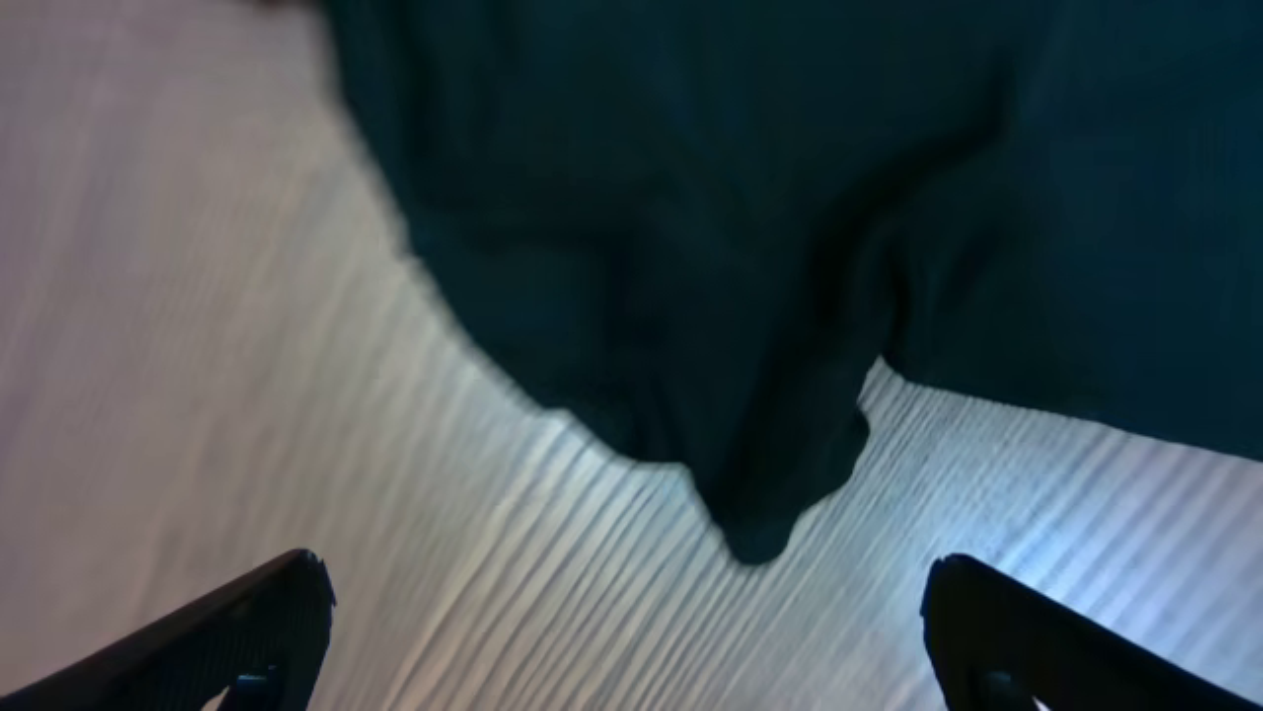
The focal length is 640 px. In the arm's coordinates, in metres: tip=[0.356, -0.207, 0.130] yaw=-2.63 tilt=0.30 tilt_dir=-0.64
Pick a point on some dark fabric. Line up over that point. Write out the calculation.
Dark fabric: pixel (739, 194)
Spot straight below the gripper: (676, 392)
Offset right in the picture ≈ 0.020 m
Offset up in the picture ≈ 0.069 m
Picture right, in the arm's axes = (cos(yaw), sin(yaw)) = (cos(-2.63), sin(-2.63)) = (-0.872, -0.490)
Picture up, in the arm's axes = (-sin(yaw), cos(yaw)) = (0.490, -0.872)
Move = offset right * picture right + offset up * picture up = 0.020 * (-0.872, -0.490) + 0.069 * (0.490, -0.872) = (0.016, -0.070) m
New position = tip + move = (0.356, -0.207) + (0.016, -0.070) = (0.372, -0.277) m
Distance to move = sqrt(0.016^2 + (-0.070)^2) = 0.072 m
Lined up before the move (within 0.02 m)? 0.072 >= 0.02, so no
